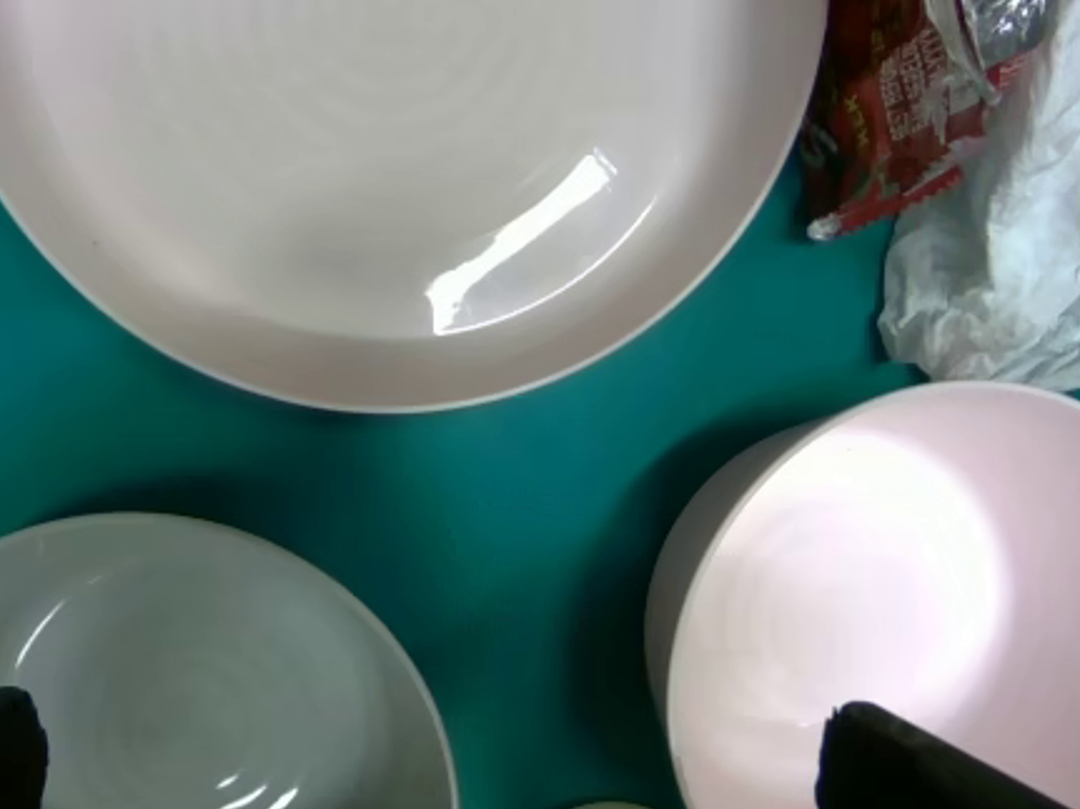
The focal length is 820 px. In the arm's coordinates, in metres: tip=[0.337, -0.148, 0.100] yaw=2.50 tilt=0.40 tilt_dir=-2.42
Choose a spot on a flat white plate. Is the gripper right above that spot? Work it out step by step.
Flat white plate: at (372, 169)
Spot straight below the gripper: (393, 561)
Gap right in the picture ≈ -0.007 m
Gap up in the picture ≈ 0.091 m
Picture right, in the arm's axes = (cos(yaw), sin(yaw)) = (cos(2.50), sin(2.50)) = (-0.801, 0.598)
Picture up, in the arm's axes = (-sin(yaw), cos(yaw)) = (-0.598, -0.801)
Move = gap right · picture right + gap up · picture up = -0.007 · (-0.801, 0.598) + 0.091 · (-0.598, -0.801) = (-0.049, -0.077) m
Target = tip + move = (0.337, -0.148) + (-0.049, -0.077) = (0.288, -0.225) m
Length of the move = √((-0.049)² + (-0.077)²) = 0.091 m
Lined up (within 0.02 m)? 0.091 ≥ 0.02, so no
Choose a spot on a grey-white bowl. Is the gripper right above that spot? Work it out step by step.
Grey-white bowl: at (146, 722)
Spot straight below the gripper: (393, 561)
Gap right in the picture ≈ -0.058 m
Gap up in the picture ≈ -0.039 m
Picture right, in the arm's axes = (cos(yaw), sin(yaw)) = (cos(2.50), sin(2.50)) = (-0.801, 0.598)
Picture up, in the arm's axes = (-sin(yaw), cos(yaw)) = (-0.598, -0.801)
Move = gap right · picture right + gap up · picture up = -0.058 · (-0.801, 0.598) + (-0.039) · (-0.598, -0.801) = (0.070, -0.003) m
Target = tip + move = (0.337, -0.148) + (0.070, -0.003) = (0.407, -0.151) m
Length of the move = √(0.070² + (-0.003)²) = 0.070 m
Lined up (within 0.02 m)? 0.070 ≥ 0.02, so no
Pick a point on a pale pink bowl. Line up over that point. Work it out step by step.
Pale pink bowl: at (923, 619)
Spot straight below the gripper: (393, 561)
Gap right in the picture ≈ 0.135 m
Gap up in the picture ≈ -0.015 m
Picture right, in the arm's axes = (cos(yaw), sin(yaw)) = (cos(2.50), sin(2.50)) = (-0.801, 0.598)
Picture up, in the arm's axes = (-sin(yaw), cos(yaw)) = (-0.598, -0.801)
Move = gap right · picture right + gap up · picture up = 0.135 · (-0.801, 0.598) + (-0.015) · (-0.598, -0.801) = (-0.099, 0.093) m
Target = tip + move = (0.337, -0.148) + (-0.099, 0.093) = (0.238, -0.055) m
Length of the move = √((-0.099)² + 0.093²) = 0.136 m
Already lined up (within 0.02 m)? 0.136 ≥ 0.02, so no
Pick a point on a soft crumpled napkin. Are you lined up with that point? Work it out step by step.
Soft crumpled napkin: at (1048, 209)
Spot straight below the gripper: (393, 561)
Gap right in the picture ≈ 0.132 m
Gap up in the picture ≈ 0.080 m
Picture right, in the arm's axes = (cos(yaw), sin(yaw)) = (cos(2.50), sin(2.50)) = (-0.801, 0.598)
Picture up, in the arm's axes = (-sin(yaw), cos(yaw)) = (-0.598, -0.801)
Move = gap right · picture right + gap up · picture up = 0.132 · (-0.801, 0.598) + 0.080 · (-0.598, -0.801) = (-0.154, 0.015) m
Target = tip + move = (0.337, -0.148) + (-0.154, 0.015) = (0.183, -0.133) m
Length of the move = √((-0.154)² + 0.015²) = 0.155 m
Lined up (within 0.02 m)? 0.155 ≥ 0.02, so no
